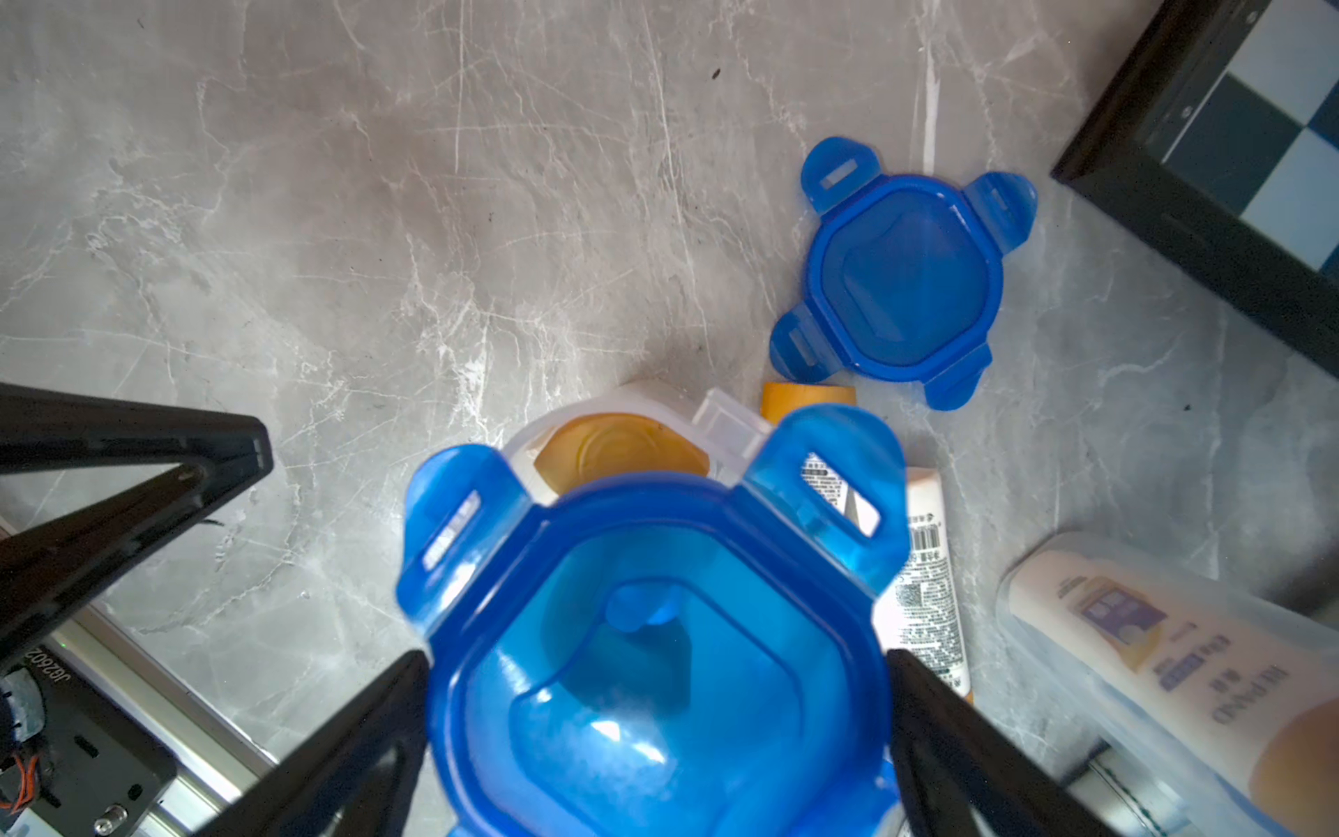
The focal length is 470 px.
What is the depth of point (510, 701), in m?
0.082
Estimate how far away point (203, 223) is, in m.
0.229
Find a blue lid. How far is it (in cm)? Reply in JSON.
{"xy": [904, 277], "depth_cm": 20.9}
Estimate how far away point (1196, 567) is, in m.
0.228
